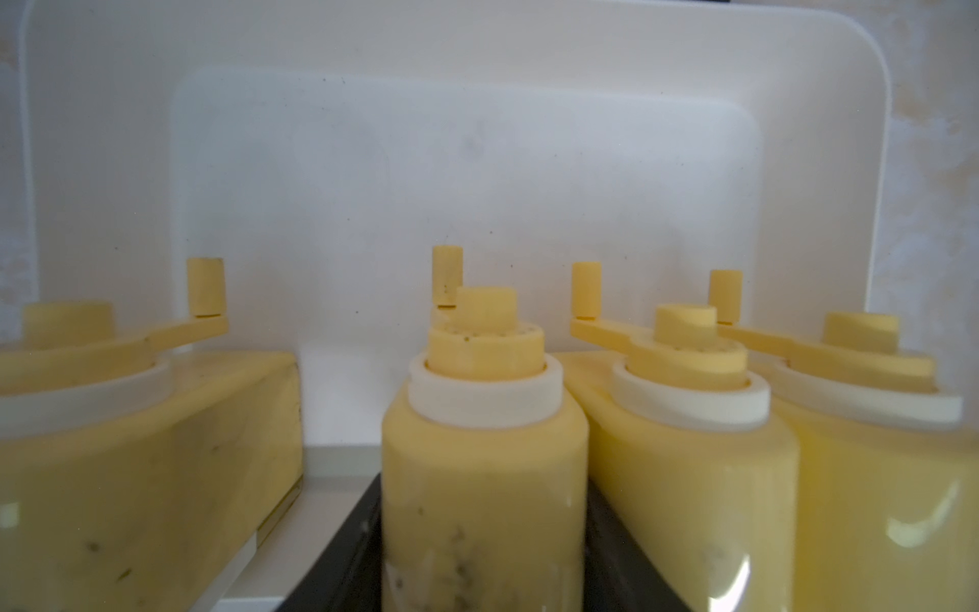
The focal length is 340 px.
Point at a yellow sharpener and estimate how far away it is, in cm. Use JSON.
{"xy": [484, 477], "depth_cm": 5.9}
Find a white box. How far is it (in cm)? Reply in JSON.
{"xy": [478, 159], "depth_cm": 14.4}
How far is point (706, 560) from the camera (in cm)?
6.8
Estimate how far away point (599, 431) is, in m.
0.079
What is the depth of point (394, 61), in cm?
13.2
